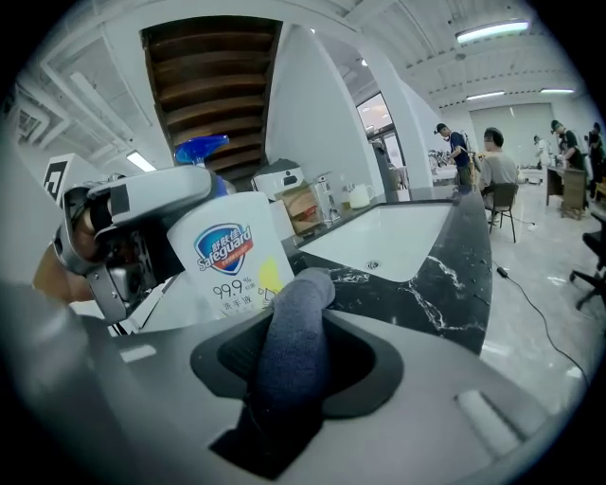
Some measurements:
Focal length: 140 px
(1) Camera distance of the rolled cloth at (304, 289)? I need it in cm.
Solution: 10.0 centimetres
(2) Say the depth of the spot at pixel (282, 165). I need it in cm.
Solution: 137.5 centimetres
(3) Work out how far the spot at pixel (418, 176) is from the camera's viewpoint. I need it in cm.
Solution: 128.1 centimetres
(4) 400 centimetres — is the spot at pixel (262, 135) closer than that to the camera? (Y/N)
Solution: Y
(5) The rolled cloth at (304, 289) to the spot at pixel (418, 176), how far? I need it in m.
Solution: 1.939 metres
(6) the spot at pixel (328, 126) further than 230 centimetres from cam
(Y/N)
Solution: N
